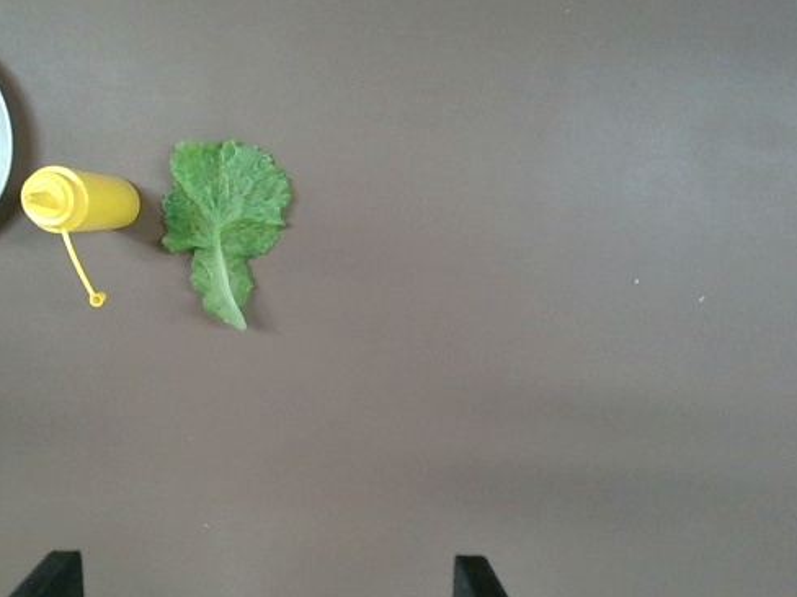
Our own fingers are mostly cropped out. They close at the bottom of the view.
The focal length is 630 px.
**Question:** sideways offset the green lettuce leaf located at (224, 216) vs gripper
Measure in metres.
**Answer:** About 0.068 metres to the left, I think.

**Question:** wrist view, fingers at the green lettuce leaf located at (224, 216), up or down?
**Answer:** It's up.

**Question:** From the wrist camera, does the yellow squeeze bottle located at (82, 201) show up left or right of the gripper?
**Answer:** It's left for the yellow squeeze bottle located at (82, 201).

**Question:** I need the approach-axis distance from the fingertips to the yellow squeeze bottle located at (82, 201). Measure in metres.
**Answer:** Roughly 0.314 metres ahead of the tips.

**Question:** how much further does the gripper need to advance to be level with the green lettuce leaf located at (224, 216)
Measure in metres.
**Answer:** Approximately 0.425 metres.

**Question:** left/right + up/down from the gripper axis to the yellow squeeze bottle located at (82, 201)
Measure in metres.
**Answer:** In the gripper's own frame, pointing the fingers straight at the yellow squeeze bottle located at (82, 201) calls for a shift of 0.157 metres to the left and 0.126 metres up.

